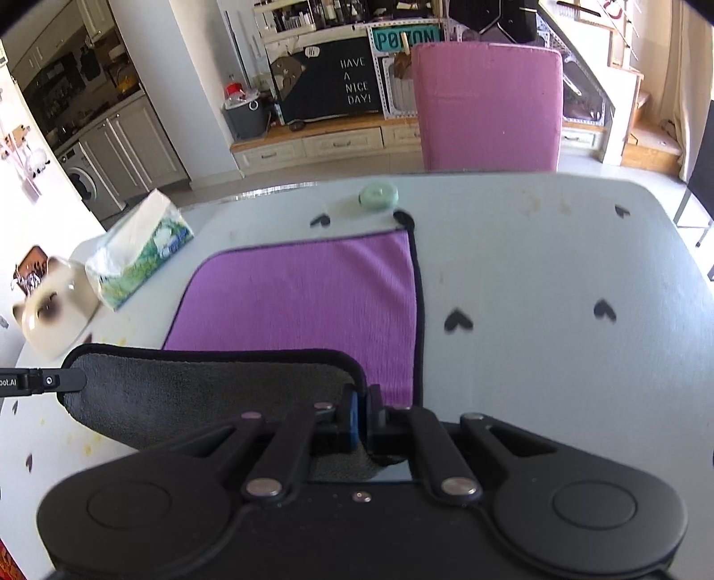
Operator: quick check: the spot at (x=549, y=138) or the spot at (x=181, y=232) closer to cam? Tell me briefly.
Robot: Pretty sure it's the spot at (x=181, y=232).
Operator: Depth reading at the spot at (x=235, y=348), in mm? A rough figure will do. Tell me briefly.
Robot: Maybe 323 mm.
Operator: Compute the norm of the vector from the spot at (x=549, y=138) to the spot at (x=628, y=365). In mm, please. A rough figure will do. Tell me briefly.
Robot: I'd say 1631 mm.
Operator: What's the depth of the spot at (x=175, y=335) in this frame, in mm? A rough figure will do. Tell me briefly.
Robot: 347 mm or so.
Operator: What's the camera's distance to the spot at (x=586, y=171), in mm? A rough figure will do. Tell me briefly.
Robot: 1547 mm or so.
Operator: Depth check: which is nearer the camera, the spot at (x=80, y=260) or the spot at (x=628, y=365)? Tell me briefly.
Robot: That's the spot at (x=628, y=365).
